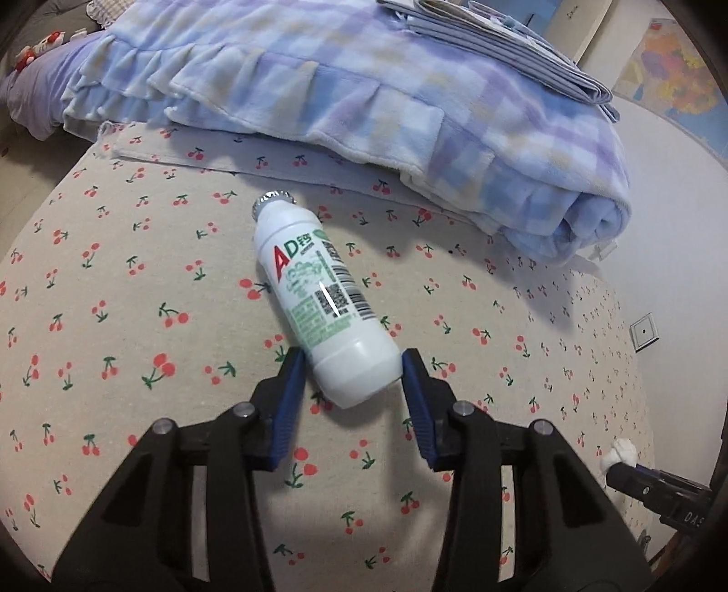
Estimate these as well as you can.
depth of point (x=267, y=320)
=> 13.4 cm
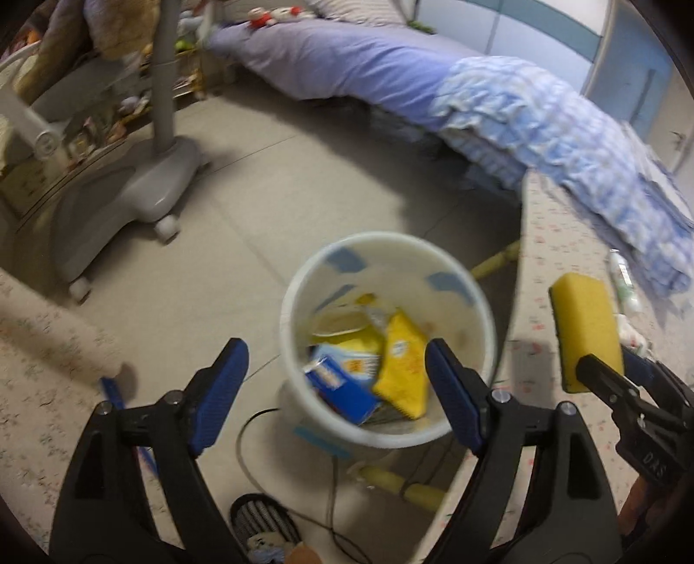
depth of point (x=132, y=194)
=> 52.1 cm
